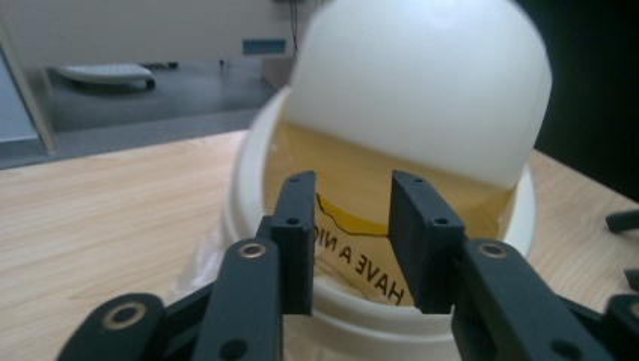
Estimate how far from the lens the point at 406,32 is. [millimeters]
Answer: About 109 millimeters.
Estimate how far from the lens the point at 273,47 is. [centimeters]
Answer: About 154.2 centimeters.
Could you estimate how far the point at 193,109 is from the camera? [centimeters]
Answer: About 169.6 centimeters.
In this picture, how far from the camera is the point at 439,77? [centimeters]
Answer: About 10.9 centimeters.
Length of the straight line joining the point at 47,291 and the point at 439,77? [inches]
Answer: About 11.4 inches.
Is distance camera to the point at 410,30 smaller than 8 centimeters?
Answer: No.
